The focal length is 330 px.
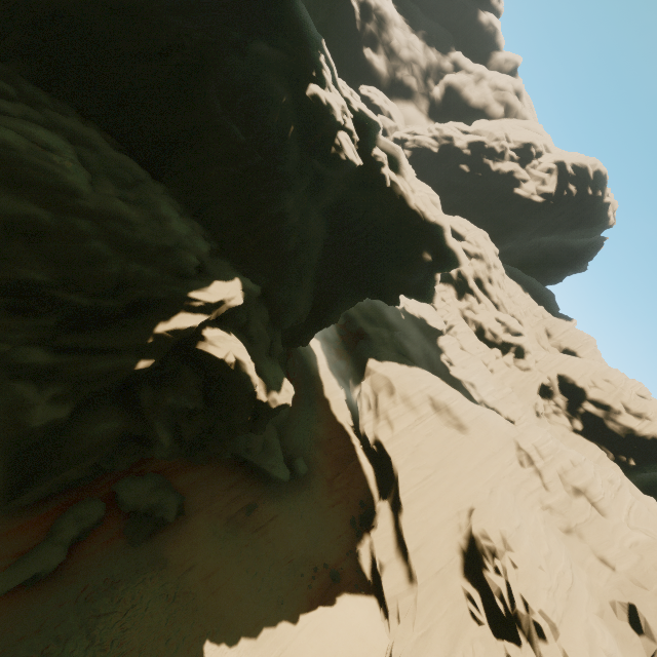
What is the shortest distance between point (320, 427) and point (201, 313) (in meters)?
21.2

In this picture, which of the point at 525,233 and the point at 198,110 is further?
the point at 525,233

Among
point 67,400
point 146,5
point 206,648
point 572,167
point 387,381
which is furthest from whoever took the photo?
point 572,167

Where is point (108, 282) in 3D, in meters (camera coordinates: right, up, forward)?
(-6.99, 1.45, 10.43)

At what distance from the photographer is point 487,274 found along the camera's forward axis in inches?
1858

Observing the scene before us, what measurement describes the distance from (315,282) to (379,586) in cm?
2113

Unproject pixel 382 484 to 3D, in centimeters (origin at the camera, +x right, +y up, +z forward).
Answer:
(476, -1374, 2902)

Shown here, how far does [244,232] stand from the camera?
16.0 m

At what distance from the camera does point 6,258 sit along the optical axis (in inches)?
354

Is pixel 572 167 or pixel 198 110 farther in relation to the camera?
pixel 572 167

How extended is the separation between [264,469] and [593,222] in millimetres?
77909

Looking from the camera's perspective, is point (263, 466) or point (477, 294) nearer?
point (263, 466)

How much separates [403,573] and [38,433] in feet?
74.0

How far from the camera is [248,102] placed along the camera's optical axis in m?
13.6

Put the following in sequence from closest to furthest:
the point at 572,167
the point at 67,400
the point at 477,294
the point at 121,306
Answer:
the point at 67,400 → the point at 121,306 → the point at 477,294 → the point at 572,167

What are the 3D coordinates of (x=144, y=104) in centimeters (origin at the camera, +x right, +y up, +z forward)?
(-771, 938, 1374)

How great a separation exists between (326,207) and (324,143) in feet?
17.0

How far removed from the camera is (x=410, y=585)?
69.1ft

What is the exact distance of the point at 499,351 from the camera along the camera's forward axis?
4141cm

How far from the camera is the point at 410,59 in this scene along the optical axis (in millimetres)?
71812

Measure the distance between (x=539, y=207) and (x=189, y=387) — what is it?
67.4 m

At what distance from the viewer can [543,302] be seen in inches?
2388

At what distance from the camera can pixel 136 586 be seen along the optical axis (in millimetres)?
15297
